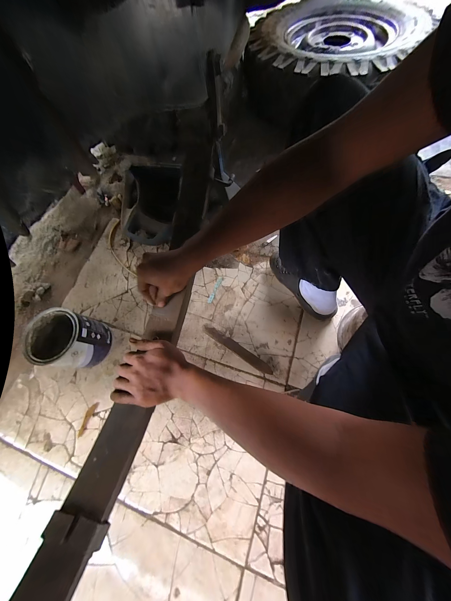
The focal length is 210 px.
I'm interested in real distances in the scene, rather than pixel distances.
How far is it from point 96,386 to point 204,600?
0.539 meters

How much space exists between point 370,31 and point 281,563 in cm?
171.7

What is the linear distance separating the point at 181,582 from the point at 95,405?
1.453ft

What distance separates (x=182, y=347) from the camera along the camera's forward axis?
25.54 inches

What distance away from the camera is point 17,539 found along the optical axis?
0.474m

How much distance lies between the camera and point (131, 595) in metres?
0.450

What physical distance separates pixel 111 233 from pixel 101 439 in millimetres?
716

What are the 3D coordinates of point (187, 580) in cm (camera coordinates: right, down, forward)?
(-8.4, 61.5, 45.5)

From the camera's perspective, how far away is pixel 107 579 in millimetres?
454

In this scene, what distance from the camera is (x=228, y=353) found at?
2.070 ft

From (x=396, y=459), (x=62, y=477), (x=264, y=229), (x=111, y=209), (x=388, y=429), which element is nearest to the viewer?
(x=396, y=459)

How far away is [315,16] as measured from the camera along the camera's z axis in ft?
2.900

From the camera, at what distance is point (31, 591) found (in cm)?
22.3

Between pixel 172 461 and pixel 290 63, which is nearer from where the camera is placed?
pixel 172 461

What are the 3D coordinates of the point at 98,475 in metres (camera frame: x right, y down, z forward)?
(-0.183, 0.253, 0.298)

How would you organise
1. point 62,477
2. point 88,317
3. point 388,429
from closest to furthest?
1. point 388,429
2. point 62,477
3. point 88,317

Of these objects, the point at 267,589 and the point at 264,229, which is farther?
the point at 267,589

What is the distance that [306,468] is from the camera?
0.188 m

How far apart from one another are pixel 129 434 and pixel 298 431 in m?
0.272

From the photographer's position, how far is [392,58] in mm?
676

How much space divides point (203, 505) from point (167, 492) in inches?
3.71

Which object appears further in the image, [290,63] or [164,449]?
[290,63]

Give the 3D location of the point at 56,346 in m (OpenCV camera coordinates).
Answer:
(-0.472, 0.127, 0.578)
